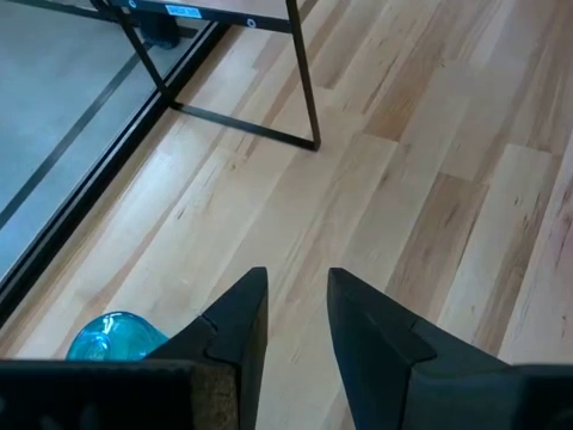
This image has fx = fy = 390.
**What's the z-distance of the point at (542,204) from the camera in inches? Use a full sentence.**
The point at (542,204) appears at a camera distance of 12.7 in.

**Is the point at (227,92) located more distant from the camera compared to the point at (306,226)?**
Yes

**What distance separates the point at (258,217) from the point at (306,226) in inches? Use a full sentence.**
The point at (306,226) lies at a distance from the point at (258,217) of about 1.9 in.

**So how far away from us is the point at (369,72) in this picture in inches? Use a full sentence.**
The camera depth at the point at (369,72) is 16.9 in.

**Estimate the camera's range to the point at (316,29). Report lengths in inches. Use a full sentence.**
The point at (316,29) lies at roughly 19.0 in from the camera.

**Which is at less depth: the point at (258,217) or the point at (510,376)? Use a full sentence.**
Of the point at (258,217) and the point at (510,376), the one in front from the camera's view is the point at (510,376).

